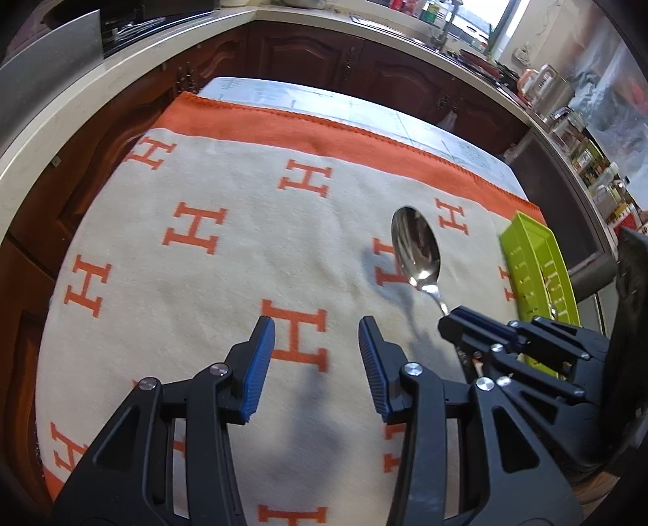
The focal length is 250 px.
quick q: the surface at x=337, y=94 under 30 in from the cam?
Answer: Yes.
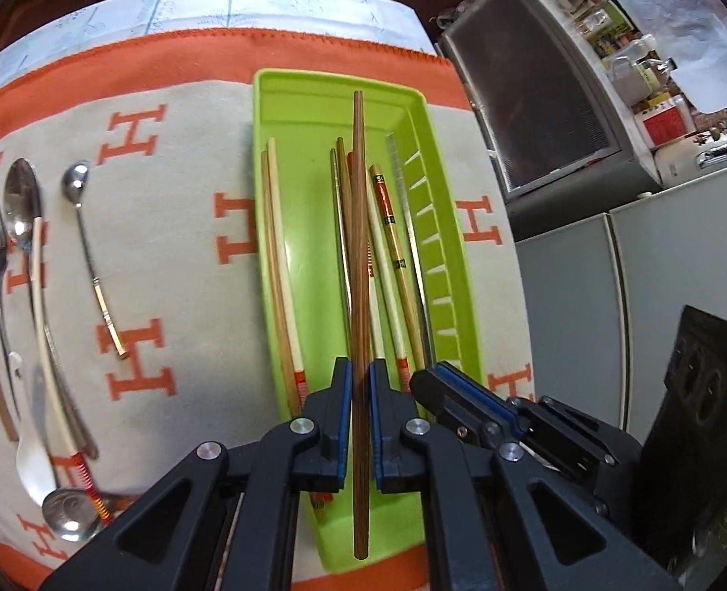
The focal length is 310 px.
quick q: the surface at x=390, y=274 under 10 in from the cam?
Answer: Yes.
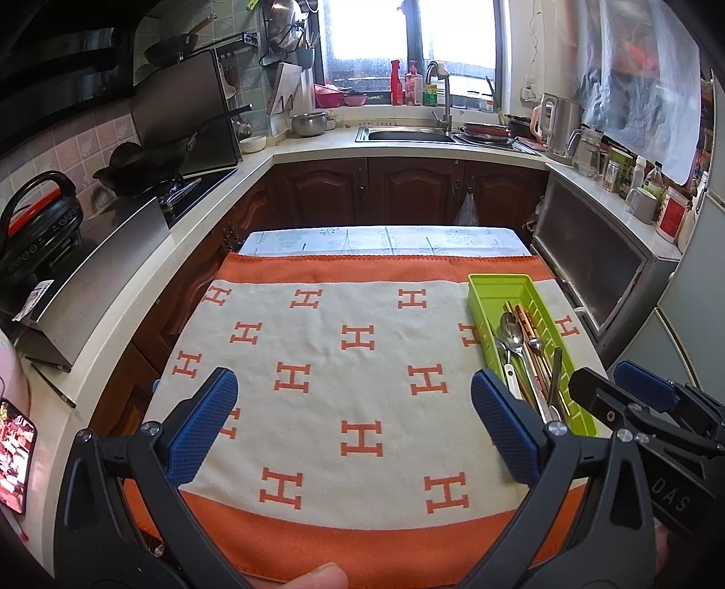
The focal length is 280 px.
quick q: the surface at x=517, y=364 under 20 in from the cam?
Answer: Yes.
